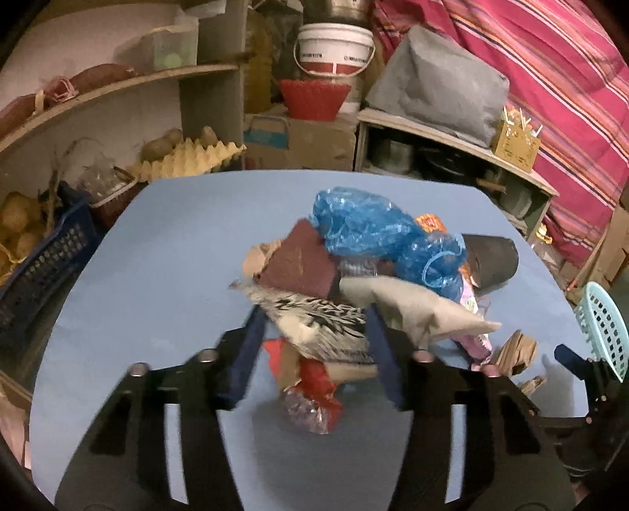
Prompt: Let me know the depth of pixel column 408, row 147.
Response: ~77 cm

Prompt: Please estimate how far pixel column 408, row 147 lies from pixel column 348, row 234.
Response: ~76 cm

Prompt: How far from the camera would you say pixel column 323, row 352 is?
Response: ~10 cm

Prompt: Estimate the distance between the camera and pixel column 350, row 423.
Response: ~14 cm

